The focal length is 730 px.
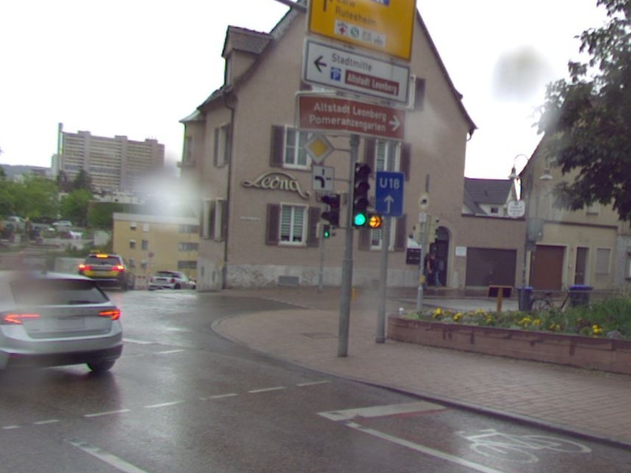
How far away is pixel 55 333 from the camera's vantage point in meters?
9.60

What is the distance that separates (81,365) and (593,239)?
33.0m

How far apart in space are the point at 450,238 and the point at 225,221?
10.5 m

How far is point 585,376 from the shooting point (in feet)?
32.3

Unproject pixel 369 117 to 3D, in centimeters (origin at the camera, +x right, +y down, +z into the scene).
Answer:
(96, -198, 1270)

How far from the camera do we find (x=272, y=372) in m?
11.3

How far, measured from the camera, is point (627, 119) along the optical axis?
1260 centimetres

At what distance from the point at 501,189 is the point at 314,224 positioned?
118ft

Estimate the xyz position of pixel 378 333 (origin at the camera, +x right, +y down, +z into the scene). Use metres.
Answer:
(1.47, 2.19, 16.87)

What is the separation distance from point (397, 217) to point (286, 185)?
1737 centimetres

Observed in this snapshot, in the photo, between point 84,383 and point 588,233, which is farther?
point 588,233

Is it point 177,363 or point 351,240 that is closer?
point 177,363

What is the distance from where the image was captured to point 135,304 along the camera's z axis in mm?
9962

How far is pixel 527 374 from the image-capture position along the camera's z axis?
10183 millimetres

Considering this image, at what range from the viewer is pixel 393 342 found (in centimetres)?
1483

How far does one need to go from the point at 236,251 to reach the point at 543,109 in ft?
60.2

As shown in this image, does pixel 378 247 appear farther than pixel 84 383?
Yes

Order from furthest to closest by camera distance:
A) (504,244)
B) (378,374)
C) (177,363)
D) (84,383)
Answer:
(504,244)
(177,363)
(378,374)
(84,383)

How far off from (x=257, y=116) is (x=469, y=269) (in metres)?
12.2

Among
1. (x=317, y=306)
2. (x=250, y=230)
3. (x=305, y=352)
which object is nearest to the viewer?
(x=305, y=352)

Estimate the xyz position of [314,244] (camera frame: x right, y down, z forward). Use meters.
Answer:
(0.02, 0.36, 32.22)

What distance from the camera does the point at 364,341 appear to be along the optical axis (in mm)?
15006

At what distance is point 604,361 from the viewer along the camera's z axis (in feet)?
32.1
